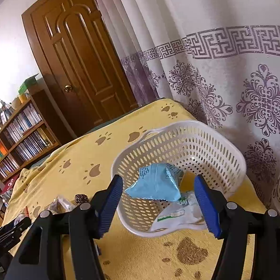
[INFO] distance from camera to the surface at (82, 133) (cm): 152.0
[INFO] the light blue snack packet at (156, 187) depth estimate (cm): 17.1
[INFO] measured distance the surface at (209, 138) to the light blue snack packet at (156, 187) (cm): 11.4
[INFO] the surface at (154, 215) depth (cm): 19.2
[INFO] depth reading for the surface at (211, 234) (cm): 14.8
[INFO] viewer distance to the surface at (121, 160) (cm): 24.6
